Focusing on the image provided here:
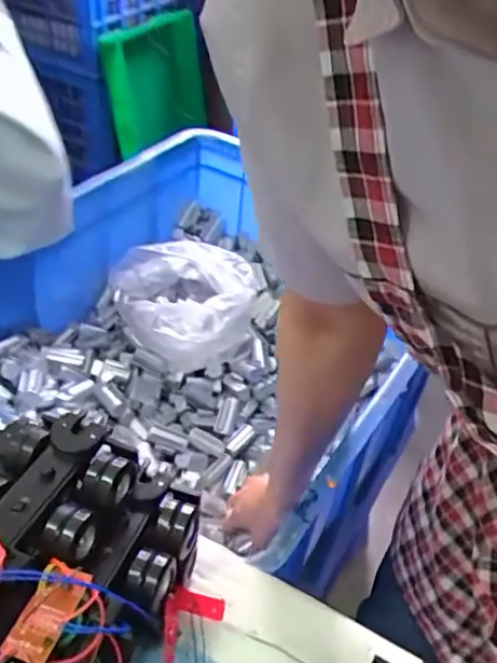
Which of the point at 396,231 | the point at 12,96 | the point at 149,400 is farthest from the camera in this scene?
the point at 149,400

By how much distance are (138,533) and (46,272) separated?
1.768 ft

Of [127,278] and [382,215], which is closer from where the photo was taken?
[382,215]

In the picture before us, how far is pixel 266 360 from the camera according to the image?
862 millimetres

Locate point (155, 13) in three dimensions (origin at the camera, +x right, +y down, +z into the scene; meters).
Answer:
(-0.265, -0.909, 1.821)

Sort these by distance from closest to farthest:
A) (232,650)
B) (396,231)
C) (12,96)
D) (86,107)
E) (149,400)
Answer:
1. (396,231)
2. (232,650)
3. (12,96)
4. (149,400)
5. (86,107)

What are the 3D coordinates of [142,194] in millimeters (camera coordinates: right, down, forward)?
(-151, -195, 900)

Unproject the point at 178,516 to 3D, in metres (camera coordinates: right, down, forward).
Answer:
(-0.042, 0.111, 0.371)

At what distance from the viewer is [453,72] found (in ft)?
0.602

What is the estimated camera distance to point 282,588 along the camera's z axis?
1.359 ft

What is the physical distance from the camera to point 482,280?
0.216 meters

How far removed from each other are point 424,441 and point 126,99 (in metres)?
1.267

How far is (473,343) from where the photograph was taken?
25.5 cm

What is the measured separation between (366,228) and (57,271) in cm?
65.3

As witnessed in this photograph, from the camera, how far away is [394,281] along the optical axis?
26.5 centimetres

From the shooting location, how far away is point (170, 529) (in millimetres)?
362

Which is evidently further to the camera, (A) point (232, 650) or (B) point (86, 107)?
(B) point (86, 107)

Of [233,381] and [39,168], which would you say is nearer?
[39,168]

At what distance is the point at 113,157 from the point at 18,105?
1256 millimetres

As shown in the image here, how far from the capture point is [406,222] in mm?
245

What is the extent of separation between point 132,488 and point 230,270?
0.482 metres

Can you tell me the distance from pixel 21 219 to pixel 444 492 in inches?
17.06

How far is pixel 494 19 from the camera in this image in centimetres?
14.9
